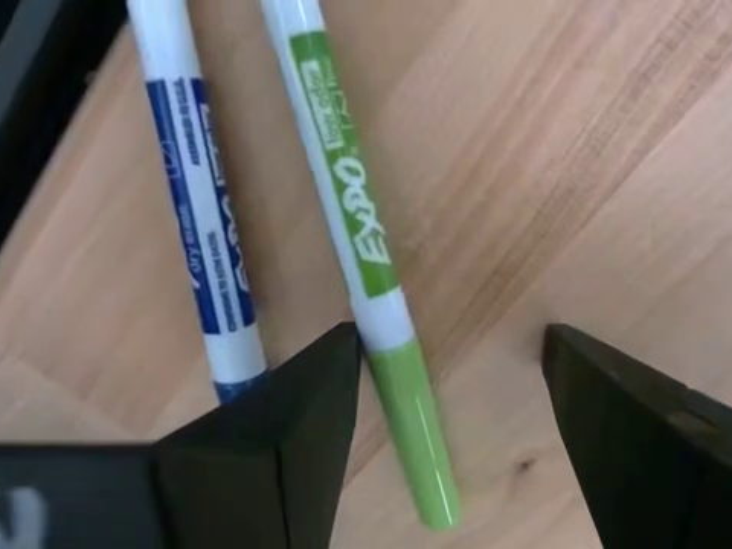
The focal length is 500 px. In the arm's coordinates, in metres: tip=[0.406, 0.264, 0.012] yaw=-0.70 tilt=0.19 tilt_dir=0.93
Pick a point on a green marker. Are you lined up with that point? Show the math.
Green marker: pixel (293, 31)
Going straight down, the gripper lands at: (454, 362)
Error right in the image ≈ -0.030 m
Error up in the image ≈ 0.065 m
Image right, in the arm's axes = (cos(yaw), sin(yaw)) = (cos(-0.70), sin(-0.70)) = (0.765, -0.644)
Image up, in the arm's axes = (-sin(yaw), cos(yaw)) = (0.644, 0.765)
Move = error right * image right + error up * image up = -0.030 * (0.765, -0.644) + 0.065 * (0.644, 0.765) = (0.019, 0.069) m
Goal = tip + move = (0.406, 0.264) + (0.019, 0.069) = (0.425, 0.333) m
Distance to move = sqrt(0.019^2 + 0.069^2) = 0.072 m
Lined up (within 0.02 m)? 0.072 >= 0.02, so no
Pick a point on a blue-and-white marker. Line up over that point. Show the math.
Blue-and-white marker: pixel (229, 374)
Going straight down, the gripper lands at: (454, 362)
Error right in the image ≈ -0.047 m
Error up in the image ≈ 0.000 m
Image right, in the arm's axes = (cos(yaw), sin(yaw)) = (cos(-0.70), sin(-0.70)) = (0.765, -0.644)
Image up, in the arm's axes = (-sin(yaw), cos(yaw)) = (0.644, 0.765)
Move = error right * image right + error up * image up = -0.047 * (0.765, -0.644) + 0.000 * (0.644, 0.765) = (-0.036, 0.030) m
Goal = tip + move = (0.406, 0.264) + (-0.036, 0.030) = (0.370, 0.294) m
Distance to move = sqrt((-0.036)^2 + 0.030^2) = 0.047 m
Lined up already (within 0.02 m)? 0.047 >= 0.02, so no
